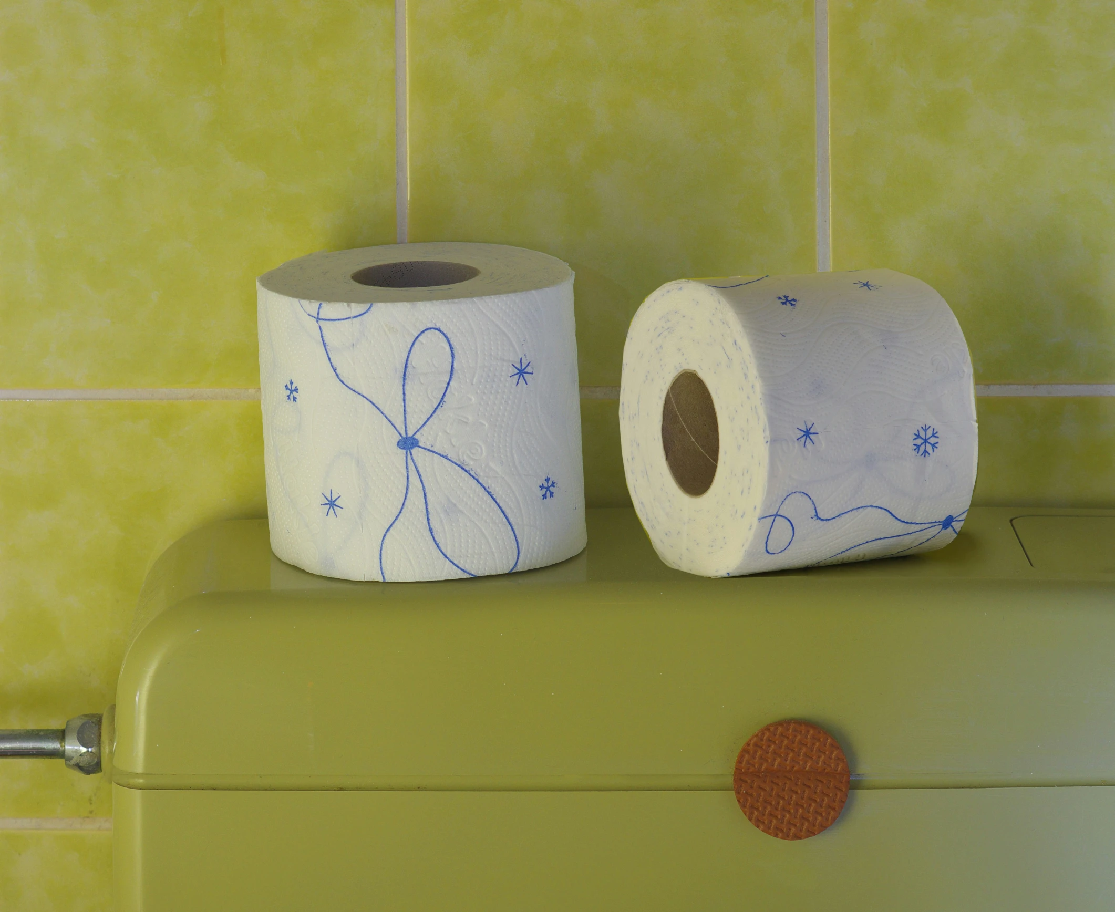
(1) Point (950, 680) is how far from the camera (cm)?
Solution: 46.9
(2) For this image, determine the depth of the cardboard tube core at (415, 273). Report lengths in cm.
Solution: 52.3
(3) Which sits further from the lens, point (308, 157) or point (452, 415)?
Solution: point (308, 157)
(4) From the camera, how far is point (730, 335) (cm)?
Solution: 46.3
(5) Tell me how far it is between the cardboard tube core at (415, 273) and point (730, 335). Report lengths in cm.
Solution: 12.1
